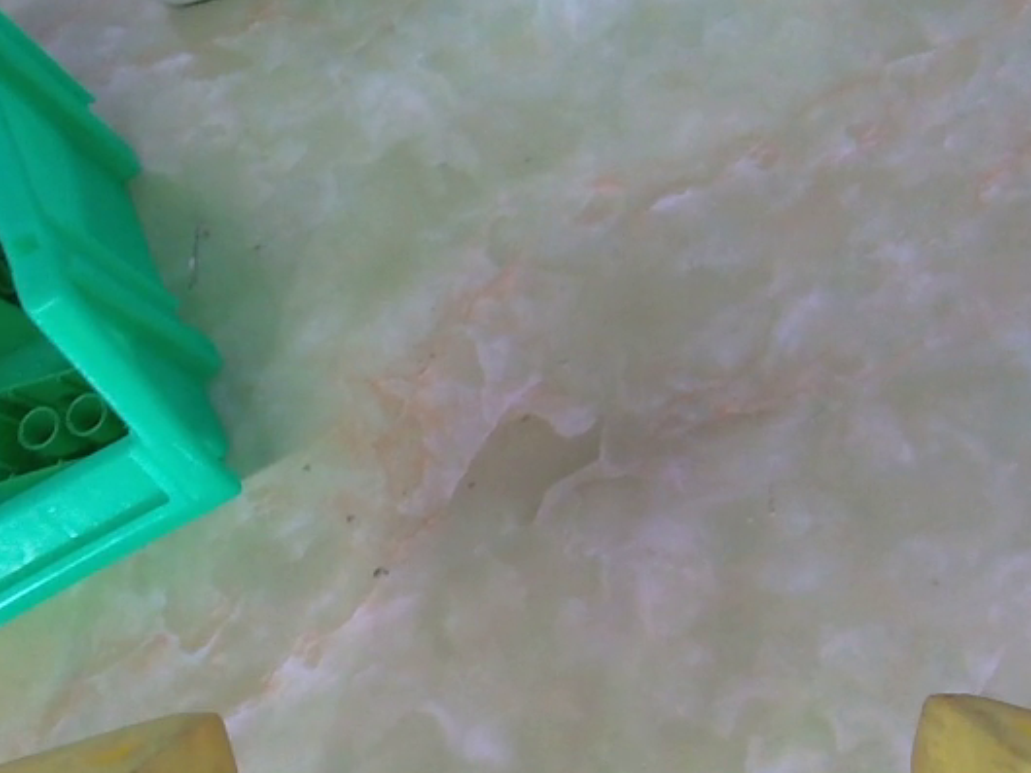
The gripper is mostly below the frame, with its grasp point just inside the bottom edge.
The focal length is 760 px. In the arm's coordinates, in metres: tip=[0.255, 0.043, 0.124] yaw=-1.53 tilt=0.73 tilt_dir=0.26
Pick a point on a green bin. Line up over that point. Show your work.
Green bin: at (96, 308)
Spot straight below the gripper: (656, 697)
Error right in the image ≈ -0.125 m
Error up in the image ≈ 0.094 m
Image right, in the arm's axes = (cos(yaw), sin(yaw)) = (cos(-1.53), sin(-1.53)) = (0.041, -0.999)
Image up, in the arm's axes = (-sin(yaw), cos(yaw)) = (0.999, 0.041)
Move = error right × image right + error up × image up = -0.125 × (0.041, -0.999) + 0.094 × (0.999, 0.041) = (0.089, 0.129) m
New position = tip + move = (0.255, 0.043) + (0.089, 0.129) = (0.344, 0.172) m
Length of the move = √(0.089² + 0.129²) = 0.157 m
Lined up before moving (within 0.02 m)? 0.157 ≥ 0.02, so no
